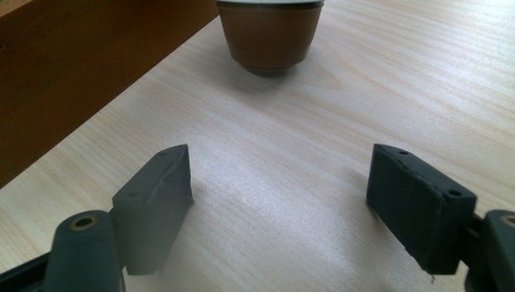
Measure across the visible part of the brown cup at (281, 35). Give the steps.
True size ≈ 3.5 cm
Opposite edges: (226, 35), (312, 35)
Size in the image = 312 − 226 = 86 px
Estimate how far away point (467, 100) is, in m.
0.129
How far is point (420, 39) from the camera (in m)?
0.150
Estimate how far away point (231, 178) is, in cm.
11.0
